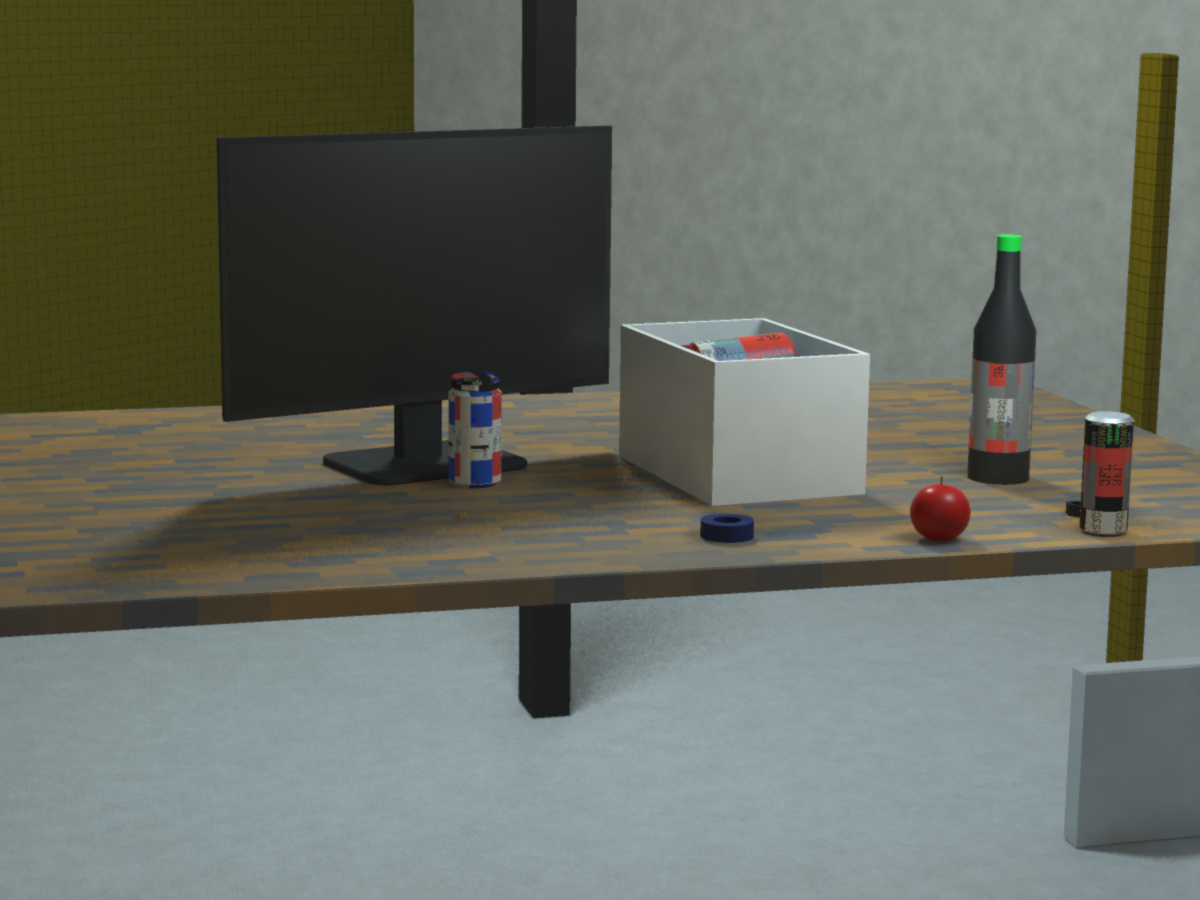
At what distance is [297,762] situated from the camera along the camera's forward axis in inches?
173.10

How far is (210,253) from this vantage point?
273.15 inches

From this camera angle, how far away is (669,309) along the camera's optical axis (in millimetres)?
7123

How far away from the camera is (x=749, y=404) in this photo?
276.4 centimetres

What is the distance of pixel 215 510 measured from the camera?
107.06 inches

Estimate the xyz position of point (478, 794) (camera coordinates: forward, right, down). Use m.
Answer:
(4.239, -0.217, 0.616)

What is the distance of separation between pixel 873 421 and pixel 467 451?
27.96 inches

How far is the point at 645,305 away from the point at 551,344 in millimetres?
4150

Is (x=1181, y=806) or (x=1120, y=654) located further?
(x=1120, y=654)

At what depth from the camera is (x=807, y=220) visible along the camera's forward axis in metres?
6.791

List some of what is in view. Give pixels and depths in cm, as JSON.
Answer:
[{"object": "bottle", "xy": [1002, 377], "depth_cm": 287.7}]

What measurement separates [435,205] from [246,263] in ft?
0.850

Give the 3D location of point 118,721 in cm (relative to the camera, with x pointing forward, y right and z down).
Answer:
(462.0, -93.8, 52.9)

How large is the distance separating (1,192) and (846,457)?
4001 mm

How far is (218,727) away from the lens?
4.591 metres

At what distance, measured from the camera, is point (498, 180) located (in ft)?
9.694

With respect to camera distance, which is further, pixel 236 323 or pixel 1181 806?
pixel 1181 806

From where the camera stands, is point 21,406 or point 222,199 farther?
point 21,406
